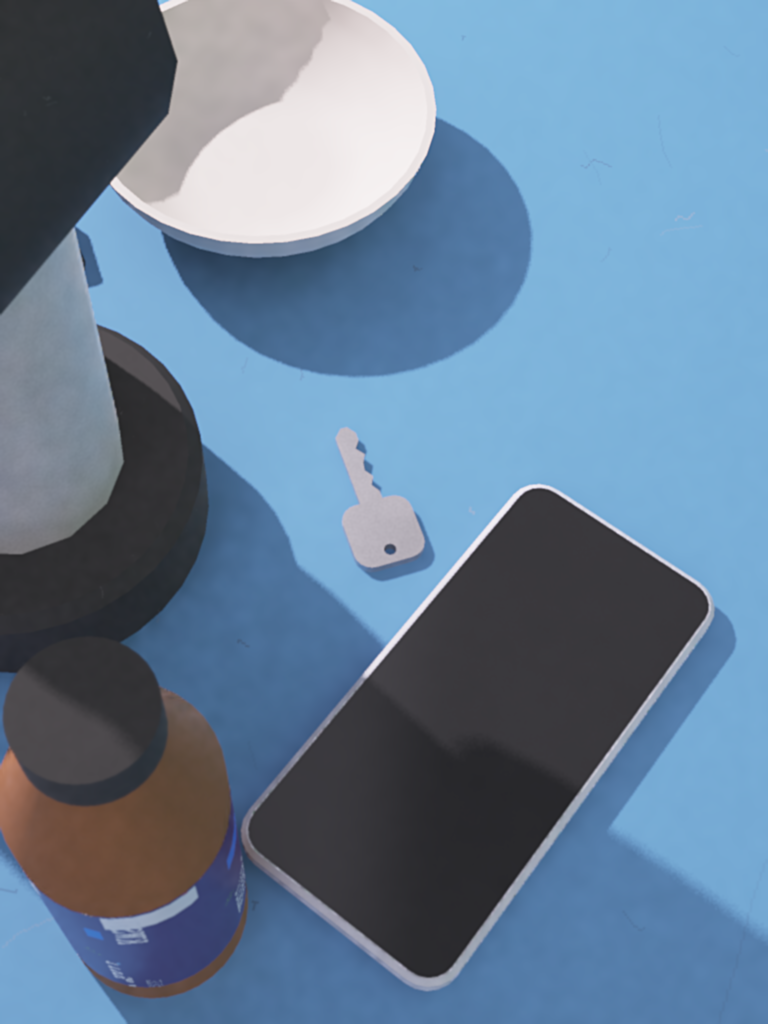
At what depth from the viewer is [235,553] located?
46.3cm

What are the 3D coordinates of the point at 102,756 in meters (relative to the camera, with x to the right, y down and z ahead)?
(-0.053, 0.046, 0.275)

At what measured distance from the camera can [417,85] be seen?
52.1cm

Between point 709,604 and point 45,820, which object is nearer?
point 45,820

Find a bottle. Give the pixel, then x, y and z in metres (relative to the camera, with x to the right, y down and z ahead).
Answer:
(122, 817), at (-0.052, 0.061, 0.292)

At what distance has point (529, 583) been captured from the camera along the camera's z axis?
1.485ft

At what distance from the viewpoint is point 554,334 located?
50.9 cm

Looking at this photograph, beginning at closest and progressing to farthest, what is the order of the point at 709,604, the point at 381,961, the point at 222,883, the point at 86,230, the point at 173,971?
the point at 222,883 < the point at 173,971 < the point at 381,961 < the point at 709,604 < the point at 86,230

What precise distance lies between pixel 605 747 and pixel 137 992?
0.147 meters

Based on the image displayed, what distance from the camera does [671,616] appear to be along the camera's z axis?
17.67 inches

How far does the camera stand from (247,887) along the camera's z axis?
0.412 metres

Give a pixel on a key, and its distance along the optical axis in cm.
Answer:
[376, 516], 46.8 cm

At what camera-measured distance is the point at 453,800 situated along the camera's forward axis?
41.8 cm

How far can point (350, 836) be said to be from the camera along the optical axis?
0.412m

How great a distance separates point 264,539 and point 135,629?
0.168 feet

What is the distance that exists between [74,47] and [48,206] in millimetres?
32

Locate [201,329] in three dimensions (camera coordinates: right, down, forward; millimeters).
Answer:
(-63, -63, 505)

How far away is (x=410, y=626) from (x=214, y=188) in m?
0.187

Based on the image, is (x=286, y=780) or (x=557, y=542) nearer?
(x=286, y=780)
